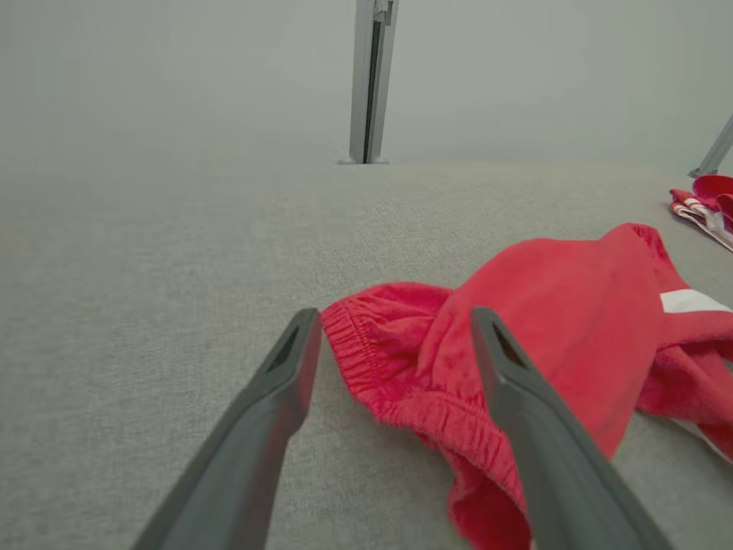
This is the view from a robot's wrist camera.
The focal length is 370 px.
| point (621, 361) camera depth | 0.17 m |
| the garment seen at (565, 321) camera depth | 0.18 m |
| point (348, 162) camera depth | 0.79 m |
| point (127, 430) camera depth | 0.18 m |
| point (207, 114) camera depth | 0.68 m |
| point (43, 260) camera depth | 0.27 m |
